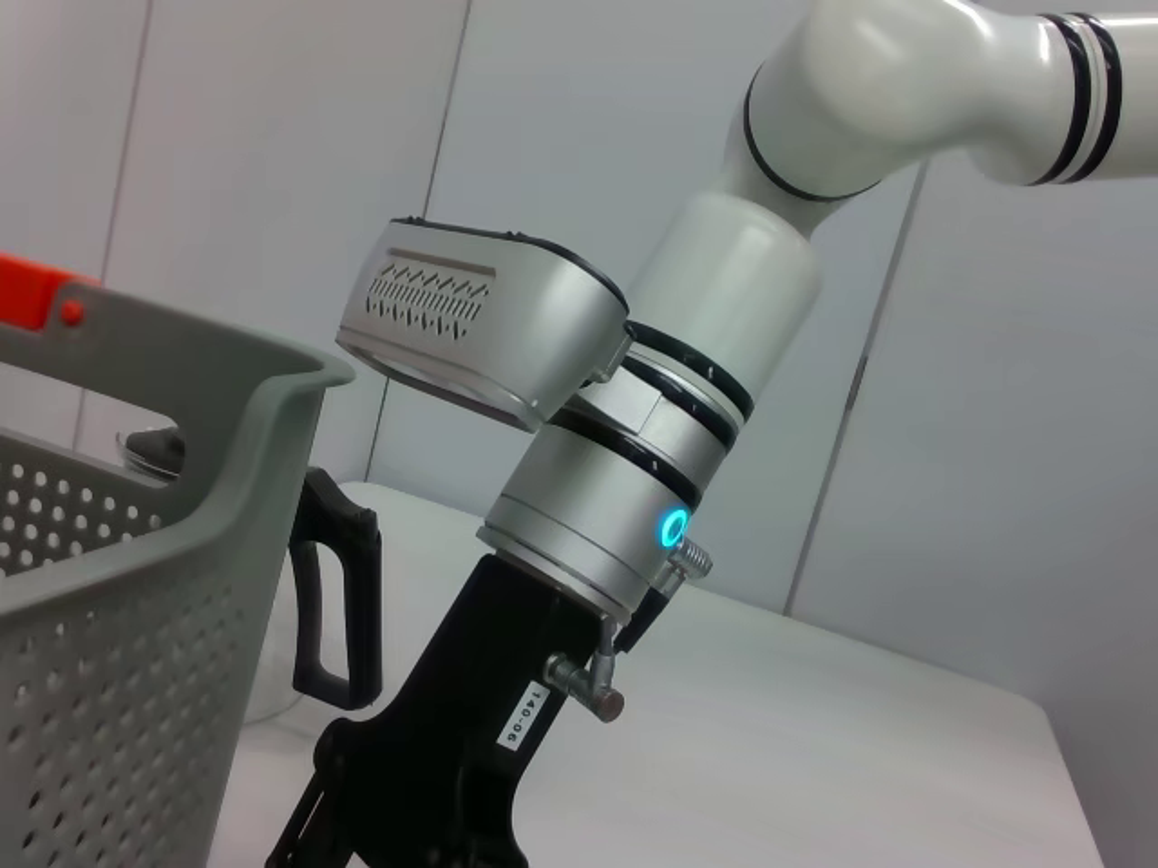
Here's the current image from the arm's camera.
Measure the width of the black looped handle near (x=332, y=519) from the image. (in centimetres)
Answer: 4.0 centimetres
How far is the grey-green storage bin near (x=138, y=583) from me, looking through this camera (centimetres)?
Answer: 26.3 centimetres
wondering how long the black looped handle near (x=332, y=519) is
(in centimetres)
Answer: 10.4 centimetres
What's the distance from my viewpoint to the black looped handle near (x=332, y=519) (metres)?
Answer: 0.486 metres
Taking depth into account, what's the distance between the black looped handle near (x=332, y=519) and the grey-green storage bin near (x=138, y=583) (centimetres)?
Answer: 22.3 centimetres
